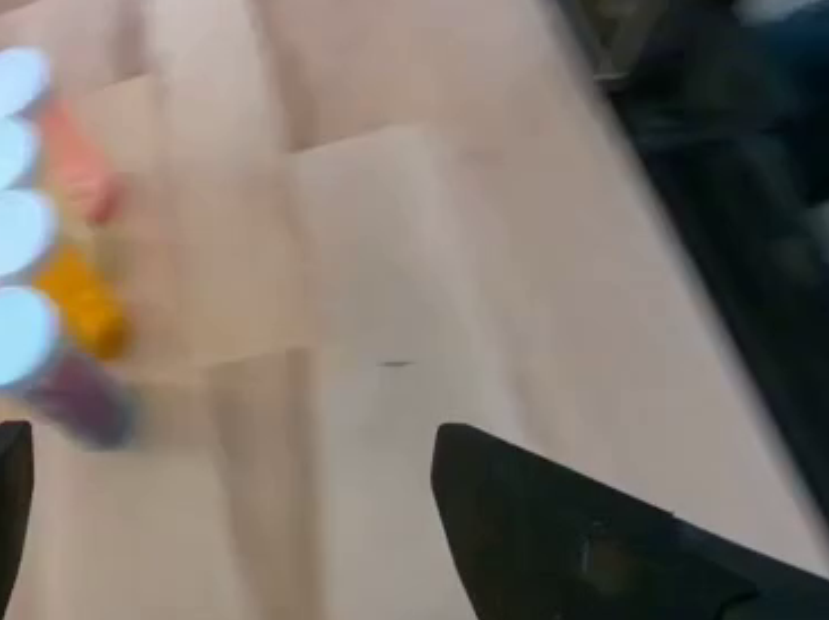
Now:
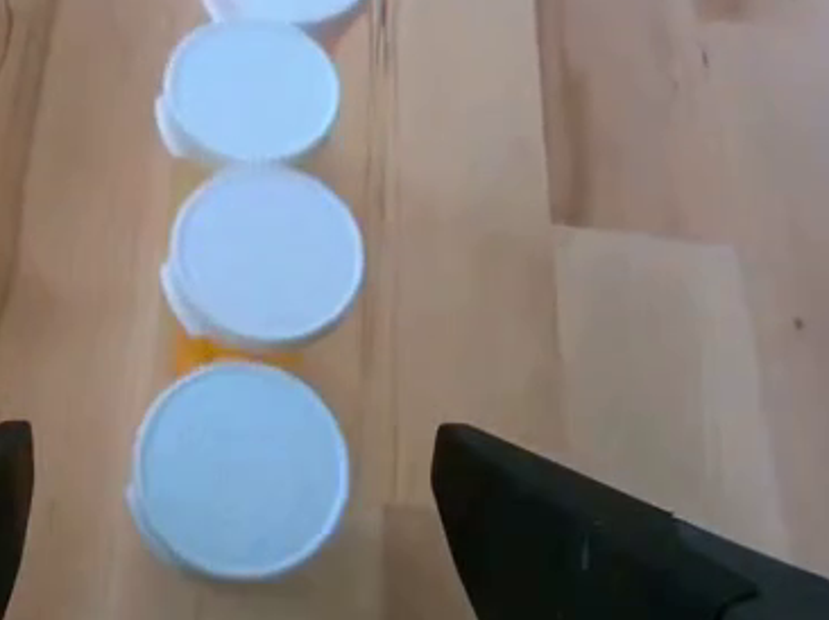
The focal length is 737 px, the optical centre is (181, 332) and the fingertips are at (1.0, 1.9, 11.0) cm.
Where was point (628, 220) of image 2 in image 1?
[342, 131]
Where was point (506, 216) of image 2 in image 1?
[255, 162]
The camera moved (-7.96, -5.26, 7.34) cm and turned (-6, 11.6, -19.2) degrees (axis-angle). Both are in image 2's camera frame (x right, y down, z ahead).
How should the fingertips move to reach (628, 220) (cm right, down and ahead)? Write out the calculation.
Match in image 1: (342, 131)
Lens distortion: small
Without the rotation = (342, 131) rotated by (6, -11.6, 19.2) degrees = (265, 95)
Disparity in x = 265 - 628 = -363 px
Pixels from centre = 265 - 181 = 84 px
Depth = (focal length × move right - pixels from centre × move ahead) / disparity = (737 × (-7.96) - 84 × 7.34) / (-363) = (-5866.52 - 616.56) / (-363) = -6483.08 / (-363) = 17.9 cm
Right of the camera ≈ 11.0 cm
Down from the camera ≈ -2.8 cm
Offset = (right, down, depth) - fingertips = (11.0, -2.8, 17.9) - (1.0, 1.9, 11.0) = (10.0, -4.7, 6.9) cm
Between the fingers? no
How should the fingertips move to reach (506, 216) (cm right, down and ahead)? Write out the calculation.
Match in image 1: (255, 162)
Lens distortion: small
Without the rotation = (255, 162) rotated by (6, -11.6, 19.2) degrees = (174, 91)
Disparity in x = 174 - 506 = -332 px
Pixels from centre = 174 - 181 = -7 px
Depth = (focal length × move right - pixels from centre × move ahead) / disparity = (737 × (-7.96) - (-7) × 7.34) / (-332) = (-5866.52 - (-51.38)) / (-332) = -5815.14 / (-332) = 17.5 cm
Right of the camera = (x - centre x) × depth / focal length = (506 - 181) × 17.5 / 737 = 7.7 cm
Down from the camera = (y - centre y) × depth / focal length = (216 - 332) × 17.5 / 737 = -2.8 cm
Offset = (right, down, depth) - fingertips = (7.7, -2.8, 17.5) - (1.0, 1.9, 11.0) = (6.7, -4.7, 6.5) cm
Between the fingers? no
